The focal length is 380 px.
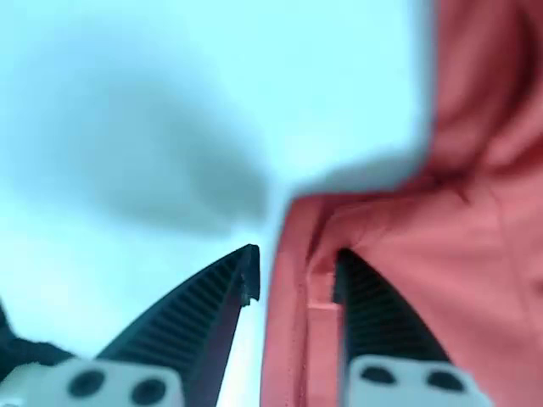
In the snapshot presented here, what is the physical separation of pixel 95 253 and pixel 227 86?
72mm

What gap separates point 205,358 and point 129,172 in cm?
6.2

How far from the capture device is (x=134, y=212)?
0.12 metres

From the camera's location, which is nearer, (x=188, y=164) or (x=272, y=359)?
(x=188, y=164)

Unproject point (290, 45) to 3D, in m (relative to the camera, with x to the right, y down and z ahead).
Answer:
(0.003, -0.043, 0.103)

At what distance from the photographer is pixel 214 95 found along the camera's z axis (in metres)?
0.11

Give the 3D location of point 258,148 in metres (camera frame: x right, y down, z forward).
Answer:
(-0.006, -0.017, 0.115)

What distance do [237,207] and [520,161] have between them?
87mm

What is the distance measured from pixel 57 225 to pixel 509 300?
159 millimetres

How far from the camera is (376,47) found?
0.10 meters

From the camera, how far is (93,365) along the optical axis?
2.97 inches

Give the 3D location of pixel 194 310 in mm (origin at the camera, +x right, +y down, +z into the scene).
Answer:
(-22, 27, 98)

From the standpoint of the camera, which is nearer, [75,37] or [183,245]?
[75,37]

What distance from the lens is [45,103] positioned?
0.356 feet

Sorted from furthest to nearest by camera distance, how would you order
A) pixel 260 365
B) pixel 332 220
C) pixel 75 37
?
pixel 260 365 → pixel 332 220 → pixel 75 37

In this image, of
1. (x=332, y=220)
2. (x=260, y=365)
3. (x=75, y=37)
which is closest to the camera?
(x=75, y=37)

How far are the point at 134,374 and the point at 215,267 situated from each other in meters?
0.04

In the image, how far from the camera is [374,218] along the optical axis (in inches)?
4.84

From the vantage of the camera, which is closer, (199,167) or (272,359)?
(199,167)

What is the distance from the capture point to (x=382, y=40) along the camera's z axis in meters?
0.10

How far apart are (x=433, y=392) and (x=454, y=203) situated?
0.217ft

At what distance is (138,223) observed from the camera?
12.5 centimetres

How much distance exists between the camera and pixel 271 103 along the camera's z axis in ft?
0.36
